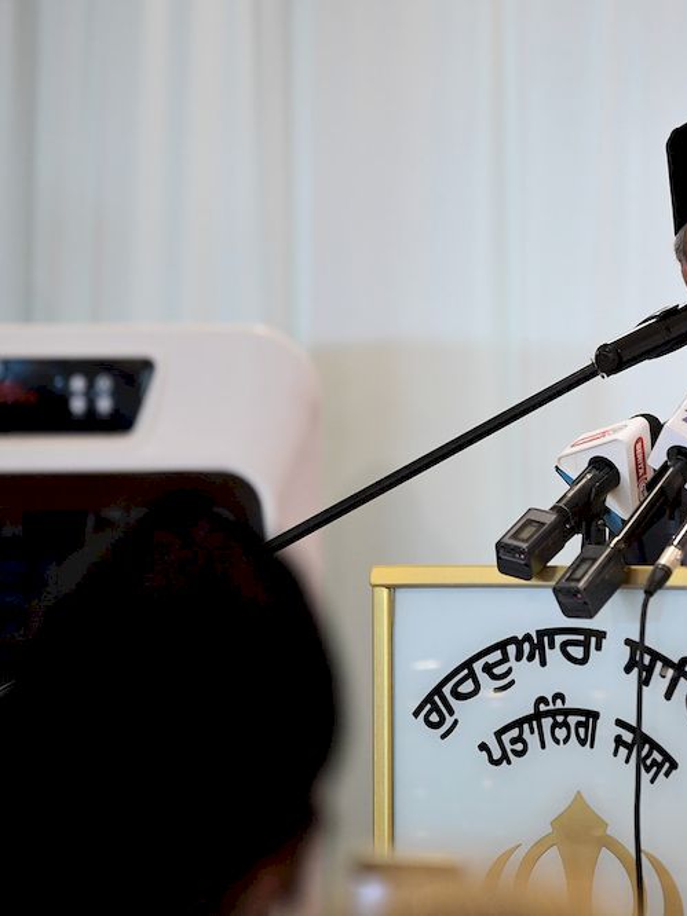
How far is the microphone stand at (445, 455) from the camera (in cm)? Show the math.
Edges: (268, 549), (596, 368)
Real span parallel to the image plane ≈ 37.9 cm
Apparent span = sqrt((596 - 268)^2 + (549 - 368)^2) = 375 px
Focal length ≈ 7350 px
Distance from the camera = focal length * real span / apparent span = 7350 * 37.9 / 375 = 742.8 cm
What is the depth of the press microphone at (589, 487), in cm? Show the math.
Edges: (646, 414), (527, 580)
Real span parallel to the image plane ≈ 20.4 cm
Apparent span = sqrt((646 - 527)^2 + (580 - 414)^2) = 204 px
Distance from the camera = focal length * real span / apparent span = 7350 * 20.4 / 204 = 735.0 cm
